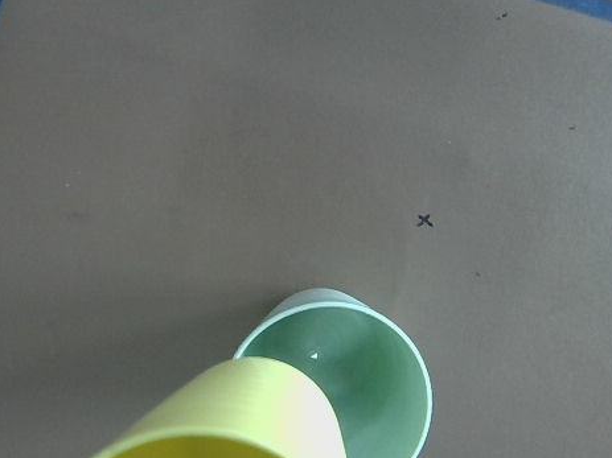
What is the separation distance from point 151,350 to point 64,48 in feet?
0.51

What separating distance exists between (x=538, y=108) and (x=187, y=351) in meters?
0.21

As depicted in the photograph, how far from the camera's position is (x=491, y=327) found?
30.8cm

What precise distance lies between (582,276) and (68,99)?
26.8 cm

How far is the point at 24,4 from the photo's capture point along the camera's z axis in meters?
0.29

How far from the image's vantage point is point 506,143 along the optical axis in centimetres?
30.0

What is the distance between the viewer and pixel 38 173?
29.9cm

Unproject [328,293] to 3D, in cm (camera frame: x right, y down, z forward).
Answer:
(1.1, 3.0, 28.9)

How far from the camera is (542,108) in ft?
0.98

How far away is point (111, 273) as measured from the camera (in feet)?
1.00

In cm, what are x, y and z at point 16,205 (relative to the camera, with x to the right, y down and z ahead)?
(-14.4, -1.2, 30.0)

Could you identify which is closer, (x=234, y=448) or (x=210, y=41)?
(x=234, y=448)

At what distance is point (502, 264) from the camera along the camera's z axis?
1.001ft

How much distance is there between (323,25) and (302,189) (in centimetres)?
8.1

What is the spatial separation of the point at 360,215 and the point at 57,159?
15.2 centimetres

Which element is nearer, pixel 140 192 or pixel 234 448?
pixel 234 448

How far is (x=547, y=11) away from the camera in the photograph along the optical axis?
0.969 ft

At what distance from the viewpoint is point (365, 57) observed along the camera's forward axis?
11.66 inches

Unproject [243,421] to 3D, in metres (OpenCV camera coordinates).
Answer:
(-0.016, 0.048, 0.154)

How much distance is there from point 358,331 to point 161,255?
0.340ft
